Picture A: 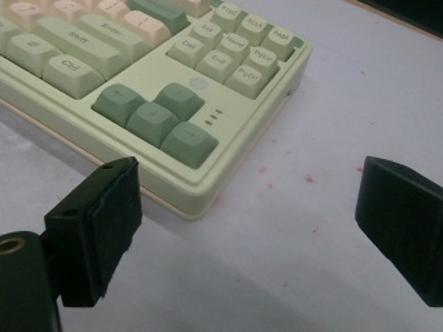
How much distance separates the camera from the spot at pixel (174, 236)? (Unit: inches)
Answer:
5.2
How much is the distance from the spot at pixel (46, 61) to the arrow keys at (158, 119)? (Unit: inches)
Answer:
2.6
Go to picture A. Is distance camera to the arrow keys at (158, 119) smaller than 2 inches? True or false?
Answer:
False
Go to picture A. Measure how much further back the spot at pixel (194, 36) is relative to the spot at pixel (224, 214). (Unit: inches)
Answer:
1.3
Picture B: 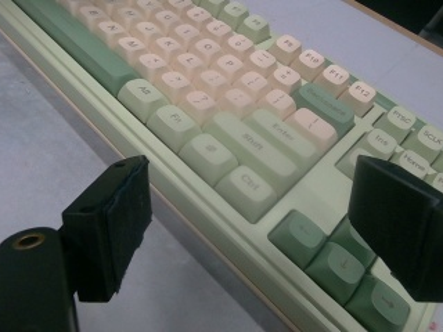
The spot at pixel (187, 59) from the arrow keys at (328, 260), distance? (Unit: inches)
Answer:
5.0
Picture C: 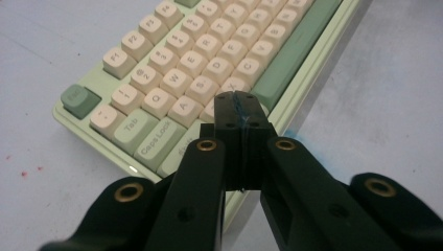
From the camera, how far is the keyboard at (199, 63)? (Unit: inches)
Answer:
6.2
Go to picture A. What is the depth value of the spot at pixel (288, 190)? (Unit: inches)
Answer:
6.4
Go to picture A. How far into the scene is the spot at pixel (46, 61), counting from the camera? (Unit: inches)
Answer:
5.7
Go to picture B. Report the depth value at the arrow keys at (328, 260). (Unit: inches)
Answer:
4.4
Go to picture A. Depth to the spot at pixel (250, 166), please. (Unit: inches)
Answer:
6.6
